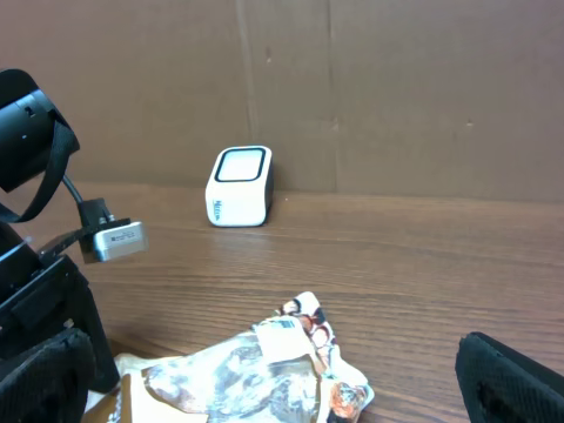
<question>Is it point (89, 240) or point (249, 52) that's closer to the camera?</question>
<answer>Point (89, 240).</answer>
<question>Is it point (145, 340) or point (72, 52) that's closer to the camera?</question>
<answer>Point (145, 340).</answer>
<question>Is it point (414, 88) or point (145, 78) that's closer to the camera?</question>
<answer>Point (414, 88).</answer>
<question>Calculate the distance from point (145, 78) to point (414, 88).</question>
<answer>Approximately 0.475m.</answer>
